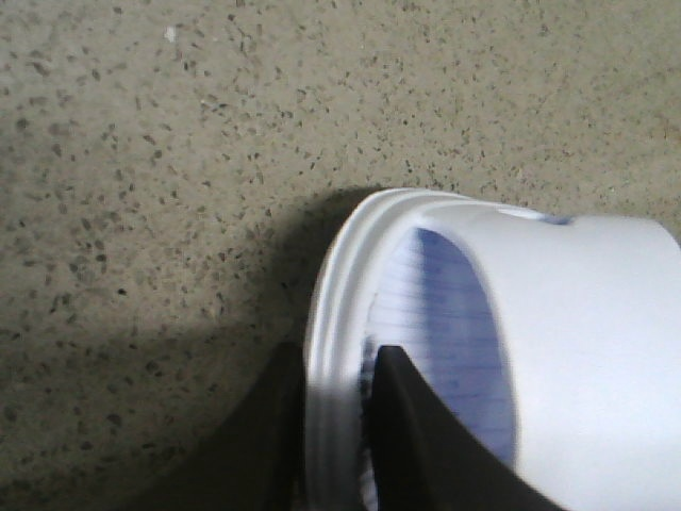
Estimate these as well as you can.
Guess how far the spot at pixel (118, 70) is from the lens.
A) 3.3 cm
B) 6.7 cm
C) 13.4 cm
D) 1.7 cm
C
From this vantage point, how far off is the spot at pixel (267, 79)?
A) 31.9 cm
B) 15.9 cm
B
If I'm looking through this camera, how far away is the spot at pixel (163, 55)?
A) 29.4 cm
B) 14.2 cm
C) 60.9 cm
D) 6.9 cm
B
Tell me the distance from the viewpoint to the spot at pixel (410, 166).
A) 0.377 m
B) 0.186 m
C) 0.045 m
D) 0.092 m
B
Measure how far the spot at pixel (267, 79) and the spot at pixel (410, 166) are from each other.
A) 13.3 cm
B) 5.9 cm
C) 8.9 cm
B
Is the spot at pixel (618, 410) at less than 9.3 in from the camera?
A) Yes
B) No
A
